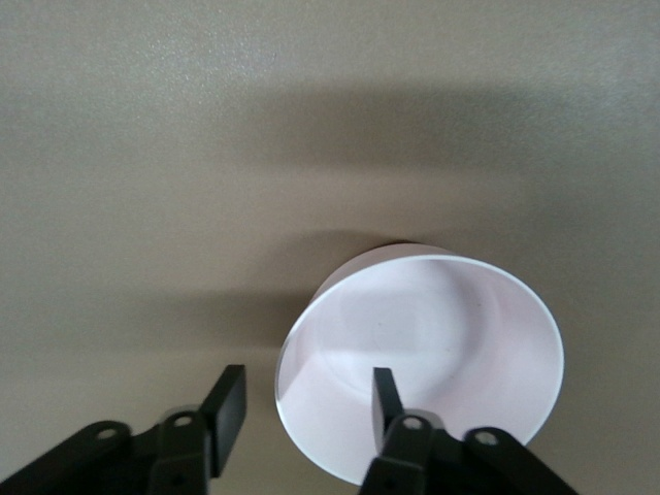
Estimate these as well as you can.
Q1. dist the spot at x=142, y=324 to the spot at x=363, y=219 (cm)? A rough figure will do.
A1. Looks like 12 cm.

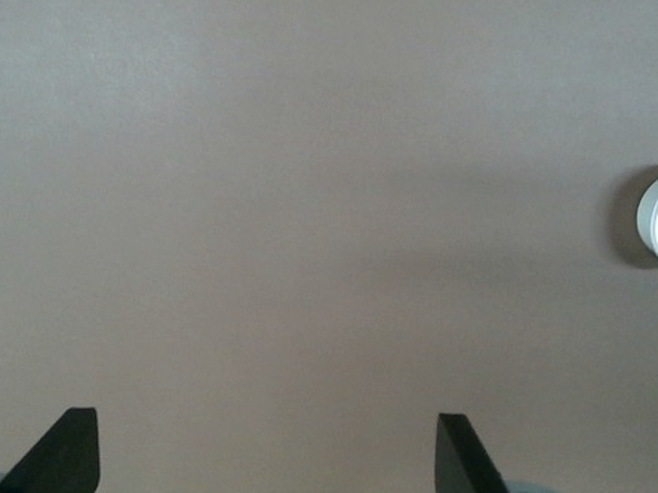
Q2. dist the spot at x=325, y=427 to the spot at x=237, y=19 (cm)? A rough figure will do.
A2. Looks like 46 cm.

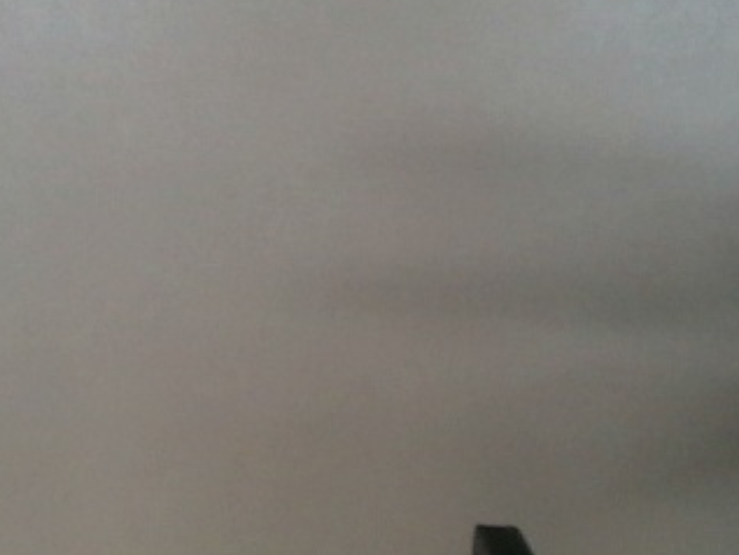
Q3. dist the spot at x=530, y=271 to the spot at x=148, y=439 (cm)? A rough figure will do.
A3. Looks like 30 cm.

